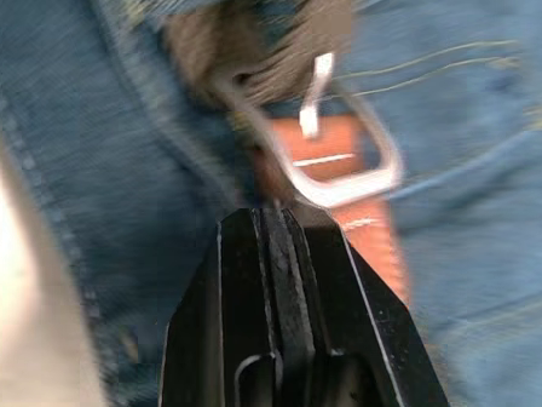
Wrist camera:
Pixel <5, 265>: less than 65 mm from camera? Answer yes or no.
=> No
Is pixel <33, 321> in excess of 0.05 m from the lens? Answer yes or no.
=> Yes
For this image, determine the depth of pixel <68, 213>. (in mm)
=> Its depth is about 106 mm.
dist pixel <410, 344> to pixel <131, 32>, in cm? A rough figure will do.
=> Close to 10 cm.
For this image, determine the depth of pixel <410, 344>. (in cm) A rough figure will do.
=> Close to 6 cm.
